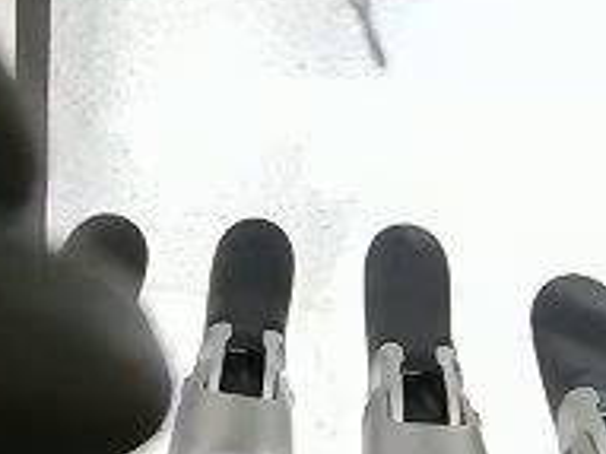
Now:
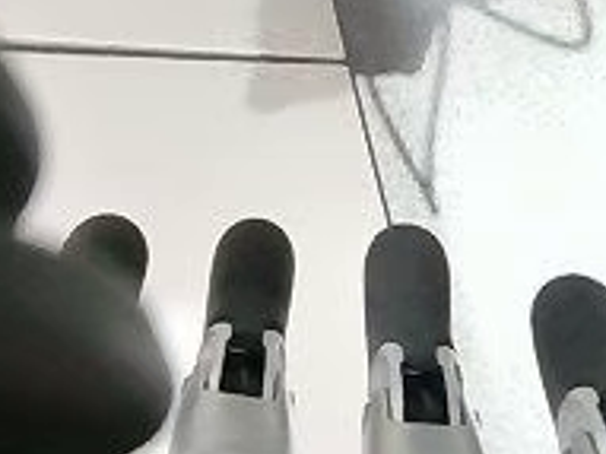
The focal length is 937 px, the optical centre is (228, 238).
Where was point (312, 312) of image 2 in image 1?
out of view
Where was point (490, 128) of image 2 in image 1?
out of view
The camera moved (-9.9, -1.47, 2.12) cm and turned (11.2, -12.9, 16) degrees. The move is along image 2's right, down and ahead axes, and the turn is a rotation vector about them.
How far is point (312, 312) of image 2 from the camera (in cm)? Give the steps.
Same point in image 1: out of view, so can't triangulate
Estimated depth ≈ 37.5 cm
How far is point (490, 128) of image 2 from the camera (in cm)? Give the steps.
Same point in image 1: out of view, so can't triangulate
Estimated depth ≈ 54.6 cm
